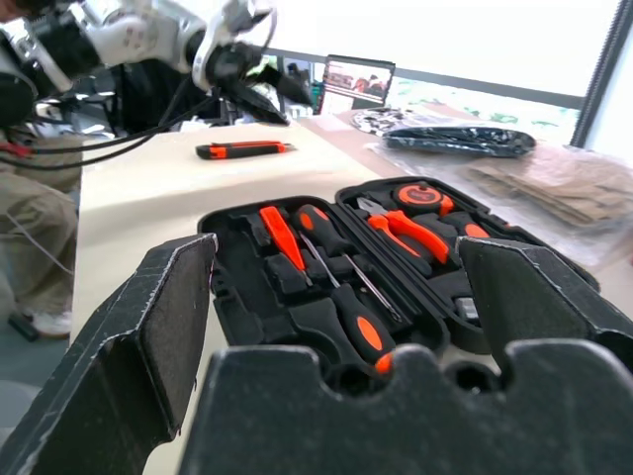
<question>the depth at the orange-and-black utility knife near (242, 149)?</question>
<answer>around 62.3 centimetres</answer>
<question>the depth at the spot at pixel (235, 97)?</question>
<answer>around 40.4 centimetres</answer>
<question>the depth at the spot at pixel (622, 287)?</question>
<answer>around 34.2 centimetres</answer>
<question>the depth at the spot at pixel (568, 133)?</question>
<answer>around 87.8 centimetres</answer>
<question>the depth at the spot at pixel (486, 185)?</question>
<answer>around 51.7 centimetres</answer>
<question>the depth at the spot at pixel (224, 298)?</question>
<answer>around 29.1 centimetres</answer>
